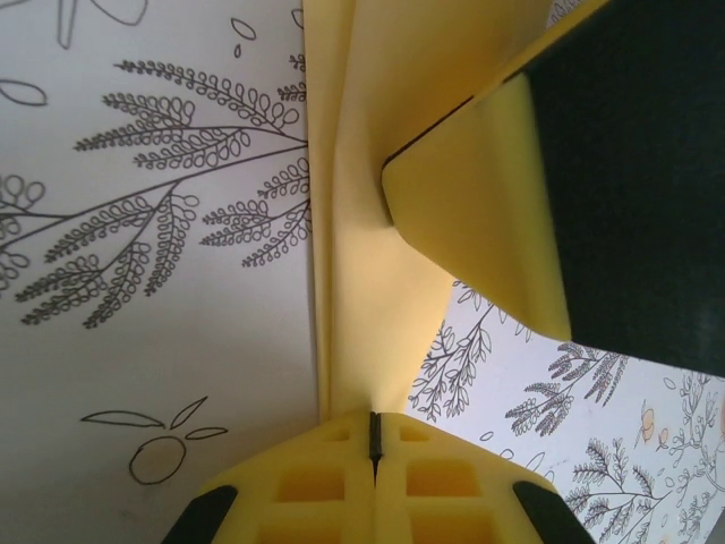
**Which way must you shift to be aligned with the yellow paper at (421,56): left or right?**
right

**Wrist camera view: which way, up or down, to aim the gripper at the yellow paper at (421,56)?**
up

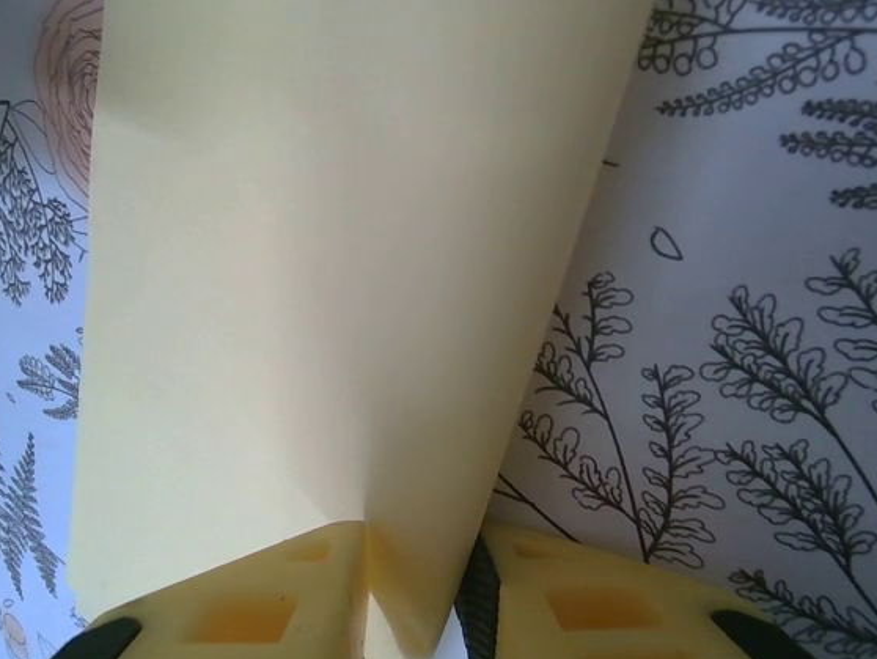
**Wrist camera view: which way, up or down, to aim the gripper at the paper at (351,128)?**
up

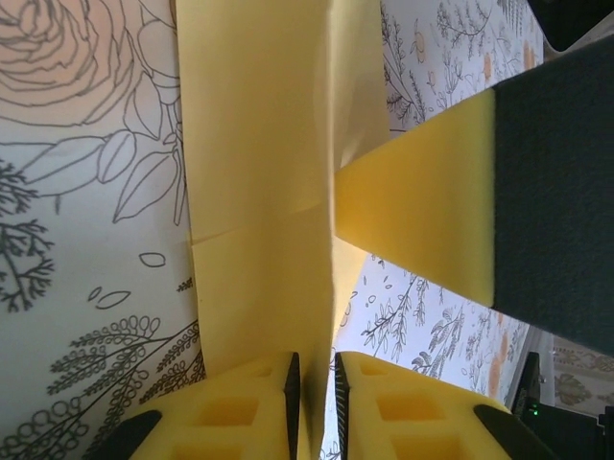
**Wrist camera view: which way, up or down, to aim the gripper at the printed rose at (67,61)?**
up

